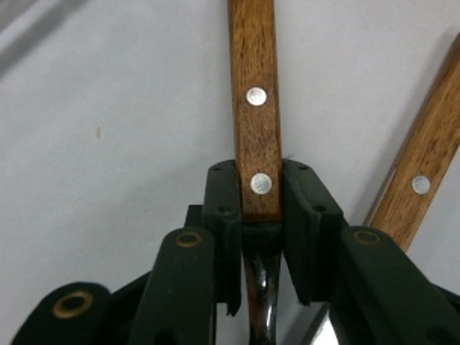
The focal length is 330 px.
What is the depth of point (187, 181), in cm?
11.3
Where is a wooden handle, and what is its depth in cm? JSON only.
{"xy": [441, 155], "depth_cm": 10.6}
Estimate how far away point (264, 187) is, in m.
0.084
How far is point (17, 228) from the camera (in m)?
0.110
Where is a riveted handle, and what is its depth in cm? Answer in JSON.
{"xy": [255, 97], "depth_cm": 8.4}
